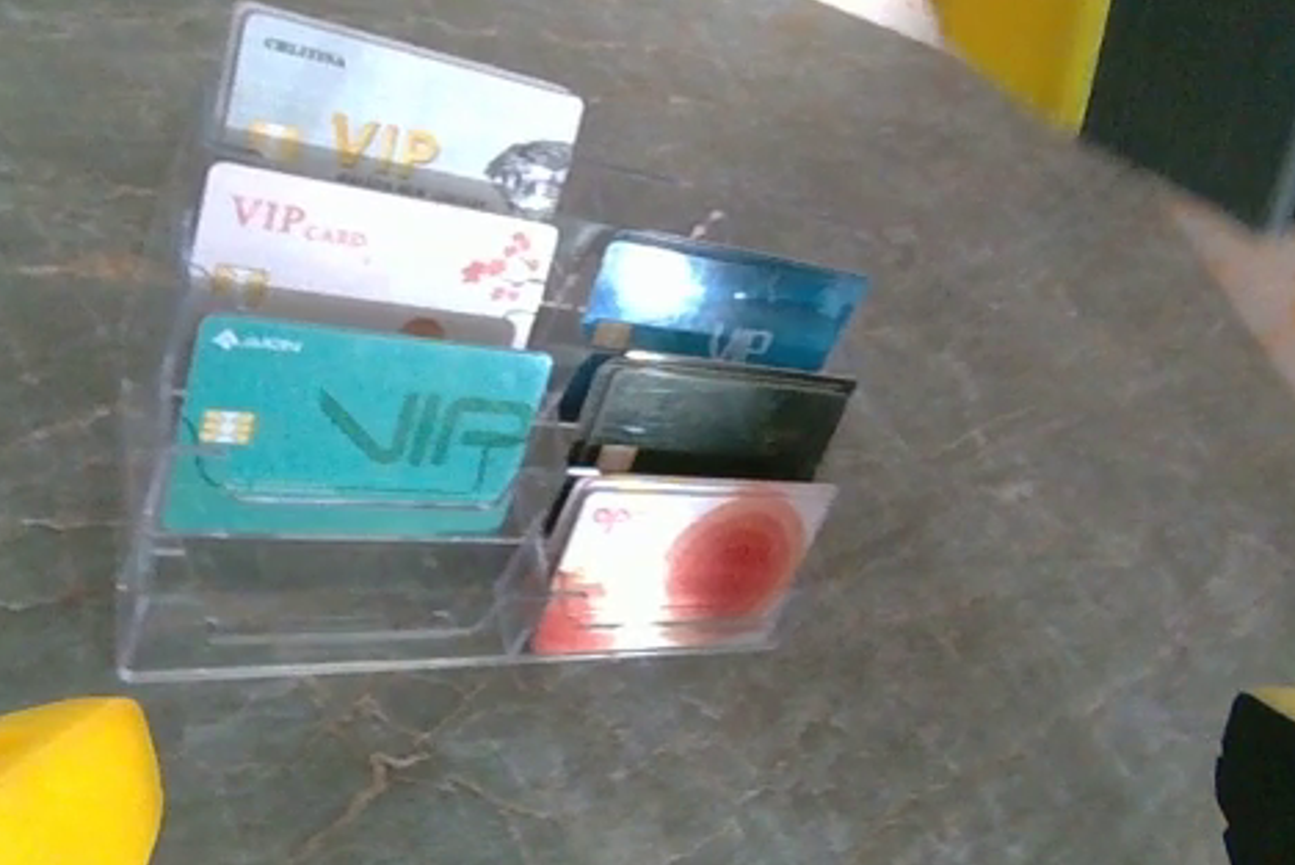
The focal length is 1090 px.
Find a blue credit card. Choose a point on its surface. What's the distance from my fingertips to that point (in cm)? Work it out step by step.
Where the fingertips would meet: pixel (679, 750), depth ~ 9.4 cm
Blue credit card: pixel (313, 429), depth ~ 25.7 cm
Ahead = object depth - fingertip depth = 25.7 - 9.4 = 16.3 cm
Right of the fingertips ~ -8.5 cm
Down from the fingertips ~ -1.5 cm
Straight-line distance = sqrt(ahead**2 + right**2 + down**2) = sqrt(16.3**2 + (-8.5)**2 + (-1.5)**2) = 18.4 cm
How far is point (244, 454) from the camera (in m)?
0.251
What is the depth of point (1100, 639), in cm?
45.1
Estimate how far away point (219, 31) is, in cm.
39.8
